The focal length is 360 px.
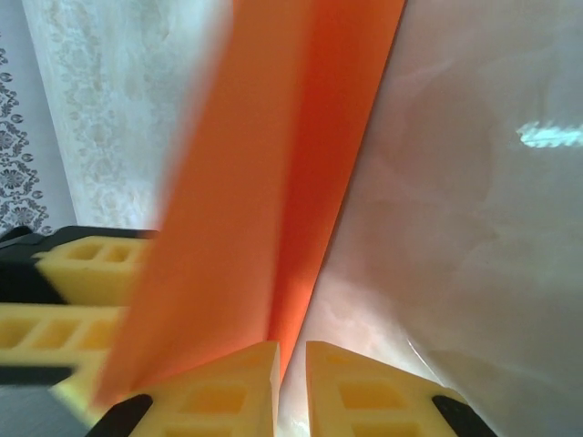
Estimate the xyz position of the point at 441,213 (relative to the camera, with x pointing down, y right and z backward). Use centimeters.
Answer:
(-0.2, 3.3, -7.8)

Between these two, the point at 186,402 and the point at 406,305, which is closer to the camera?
the point at 186,402

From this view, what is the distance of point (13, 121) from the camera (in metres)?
0.528

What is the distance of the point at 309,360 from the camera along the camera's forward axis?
7.9 centimetres

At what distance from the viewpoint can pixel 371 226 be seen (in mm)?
94

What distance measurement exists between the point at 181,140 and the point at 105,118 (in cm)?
14.9

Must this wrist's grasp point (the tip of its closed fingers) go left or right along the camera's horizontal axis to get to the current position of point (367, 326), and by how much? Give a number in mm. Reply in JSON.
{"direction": "right", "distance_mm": 21}

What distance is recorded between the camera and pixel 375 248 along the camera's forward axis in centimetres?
9.4

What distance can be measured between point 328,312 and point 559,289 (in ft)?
0.217

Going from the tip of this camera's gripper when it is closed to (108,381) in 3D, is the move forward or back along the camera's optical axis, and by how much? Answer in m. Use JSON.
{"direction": "back", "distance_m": 0.018}

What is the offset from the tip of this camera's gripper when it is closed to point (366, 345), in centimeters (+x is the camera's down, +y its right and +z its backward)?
(0.1, 2.1, -1.2)

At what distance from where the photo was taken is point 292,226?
0.335 ft

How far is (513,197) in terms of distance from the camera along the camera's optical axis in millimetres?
66

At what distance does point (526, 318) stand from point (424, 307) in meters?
0.022

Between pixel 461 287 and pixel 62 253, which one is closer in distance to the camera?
pixel 461 287

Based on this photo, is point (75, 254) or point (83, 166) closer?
point (75, 254)

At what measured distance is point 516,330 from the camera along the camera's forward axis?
0.071 m

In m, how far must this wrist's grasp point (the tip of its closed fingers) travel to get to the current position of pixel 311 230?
0.035

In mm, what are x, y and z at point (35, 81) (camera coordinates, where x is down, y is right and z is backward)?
(-212, -385, -533)

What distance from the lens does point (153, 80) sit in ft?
0.612

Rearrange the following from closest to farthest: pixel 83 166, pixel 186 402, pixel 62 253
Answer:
pixel 186 402 → pixel 62 253 → pixel 83 166

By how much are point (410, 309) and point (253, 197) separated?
0.049 m

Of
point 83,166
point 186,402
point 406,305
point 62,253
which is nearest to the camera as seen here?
point 186,402

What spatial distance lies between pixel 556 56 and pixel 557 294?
1.59 inches

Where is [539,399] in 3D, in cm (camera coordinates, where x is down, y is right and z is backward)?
(3.5, 4.9, -7.0)

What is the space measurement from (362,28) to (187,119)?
4.30 inches

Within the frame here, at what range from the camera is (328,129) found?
0.088 m
